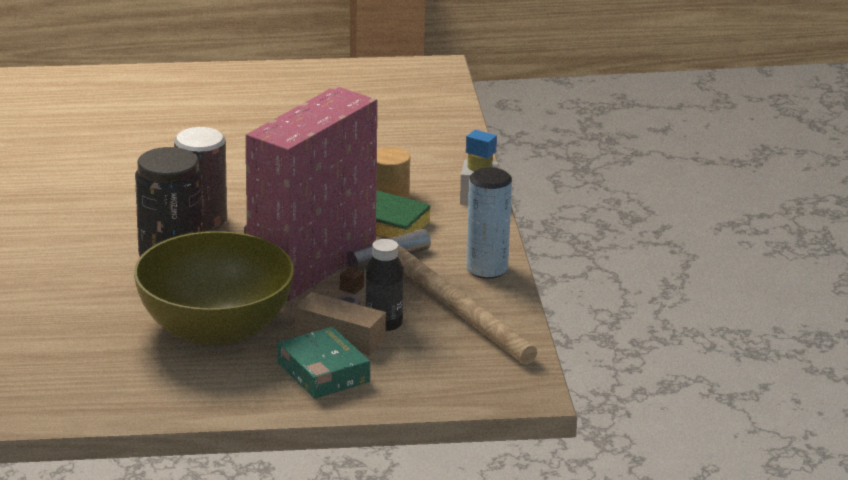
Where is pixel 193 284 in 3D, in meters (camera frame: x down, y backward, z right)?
(0.054, -2.896, -0.282)

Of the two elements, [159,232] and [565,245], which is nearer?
[159,232]

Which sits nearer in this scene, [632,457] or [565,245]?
[632,457]

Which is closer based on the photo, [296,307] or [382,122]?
[296,307]

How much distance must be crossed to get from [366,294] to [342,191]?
6.13 inches

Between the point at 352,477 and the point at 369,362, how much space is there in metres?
1.54

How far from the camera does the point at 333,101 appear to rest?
2.93m

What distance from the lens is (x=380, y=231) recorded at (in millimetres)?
3057

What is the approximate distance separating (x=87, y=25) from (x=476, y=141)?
255.9 centimetres

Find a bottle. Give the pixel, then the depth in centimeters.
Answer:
[386,282], 282.2 centimeters

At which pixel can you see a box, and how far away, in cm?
(323,362), 273.2 cm

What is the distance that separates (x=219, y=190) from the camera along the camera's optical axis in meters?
3.04

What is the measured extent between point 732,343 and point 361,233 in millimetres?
1829

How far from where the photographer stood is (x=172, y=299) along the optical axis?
2.87 metres

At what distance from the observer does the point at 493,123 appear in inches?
217.77

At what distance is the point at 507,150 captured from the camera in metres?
5.41

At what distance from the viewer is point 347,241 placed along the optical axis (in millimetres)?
2978

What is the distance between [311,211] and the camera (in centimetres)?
289.1

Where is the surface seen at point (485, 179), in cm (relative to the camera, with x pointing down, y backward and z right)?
(-7.4, -291.7, 7.6)
